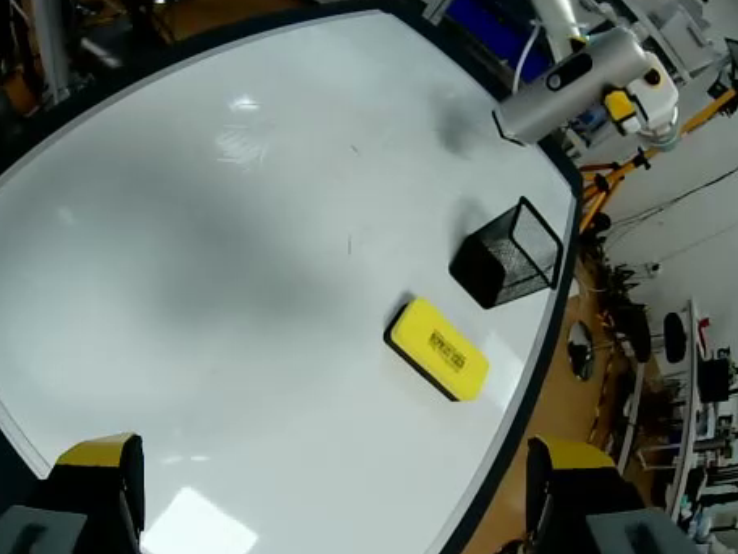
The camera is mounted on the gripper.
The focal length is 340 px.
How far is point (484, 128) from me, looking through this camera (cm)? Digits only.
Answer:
54.2
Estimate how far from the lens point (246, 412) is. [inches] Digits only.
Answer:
9.2
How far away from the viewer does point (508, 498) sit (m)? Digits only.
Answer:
1.242
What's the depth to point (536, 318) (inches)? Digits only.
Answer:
16.9
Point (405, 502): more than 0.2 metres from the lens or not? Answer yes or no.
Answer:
yes
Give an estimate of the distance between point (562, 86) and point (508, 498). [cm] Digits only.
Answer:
161.9
